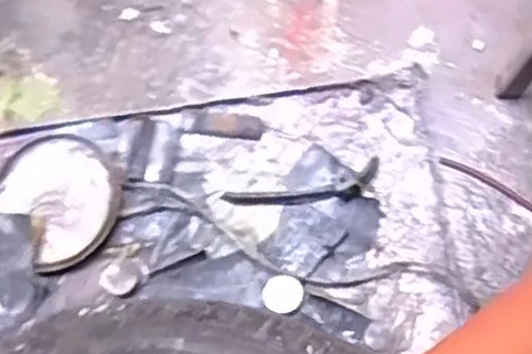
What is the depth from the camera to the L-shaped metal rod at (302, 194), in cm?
81.8
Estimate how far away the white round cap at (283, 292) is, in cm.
78.7
